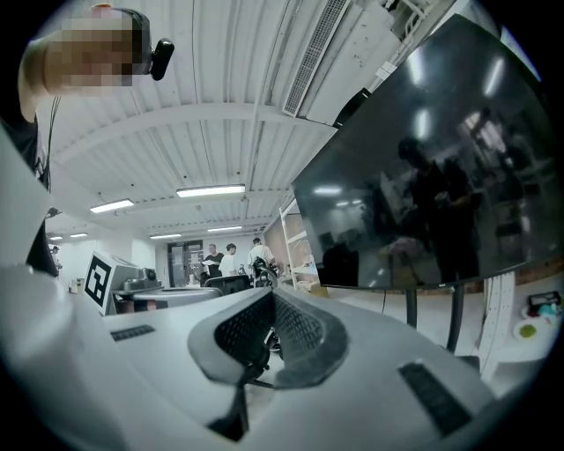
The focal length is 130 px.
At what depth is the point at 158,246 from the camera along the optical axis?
3.922 meters

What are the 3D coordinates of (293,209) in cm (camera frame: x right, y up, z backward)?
(24.8, 22.2, -183.7)

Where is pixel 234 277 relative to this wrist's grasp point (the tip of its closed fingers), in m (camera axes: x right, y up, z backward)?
(-0.244, -0.272, -0.677)

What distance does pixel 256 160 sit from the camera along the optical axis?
2.160 metres

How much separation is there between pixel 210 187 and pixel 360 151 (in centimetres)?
216.8

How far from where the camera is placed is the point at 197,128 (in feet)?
4.355

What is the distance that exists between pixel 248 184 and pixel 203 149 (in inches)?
47.04

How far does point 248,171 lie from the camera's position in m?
2.282

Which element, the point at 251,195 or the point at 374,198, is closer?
the point at 374,198

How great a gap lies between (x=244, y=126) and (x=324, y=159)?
4.793ft

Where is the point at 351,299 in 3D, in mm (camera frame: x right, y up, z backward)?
(822, -811, -1217)

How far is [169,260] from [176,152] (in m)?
3.963

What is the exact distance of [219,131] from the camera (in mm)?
1477

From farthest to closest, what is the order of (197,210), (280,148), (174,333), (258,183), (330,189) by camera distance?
(197,210) → (258,183) → (280,148) → (330,189) → (174,333)

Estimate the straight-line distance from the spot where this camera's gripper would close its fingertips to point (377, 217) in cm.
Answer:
50.1

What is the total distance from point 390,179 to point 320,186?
1.160 ft

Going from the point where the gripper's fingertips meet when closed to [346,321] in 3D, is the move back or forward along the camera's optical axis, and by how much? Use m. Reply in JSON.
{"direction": "back", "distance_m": 0.046}

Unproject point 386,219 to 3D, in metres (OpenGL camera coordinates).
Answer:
(0.390, 0.019, -0.388)

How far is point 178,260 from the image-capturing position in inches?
155.53

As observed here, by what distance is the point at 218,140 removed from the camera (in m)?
1.607

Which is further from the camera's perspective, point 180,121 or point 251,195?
point 251,195

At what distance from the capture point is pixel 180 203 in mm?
2592

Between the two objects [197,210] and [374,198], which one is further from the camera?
[197,210]

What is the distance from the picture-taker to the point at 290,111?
117.1cm

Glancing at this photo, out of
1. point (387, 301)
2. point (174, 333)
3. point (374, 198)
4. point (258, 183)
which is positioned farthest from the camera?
point (258, 183)

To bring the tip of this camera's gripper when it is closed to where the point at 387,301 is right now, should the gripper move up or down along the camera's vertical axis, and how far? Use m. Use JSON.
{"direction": "down", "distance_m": 0.649}

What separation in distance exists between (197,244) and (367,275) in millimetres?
4729
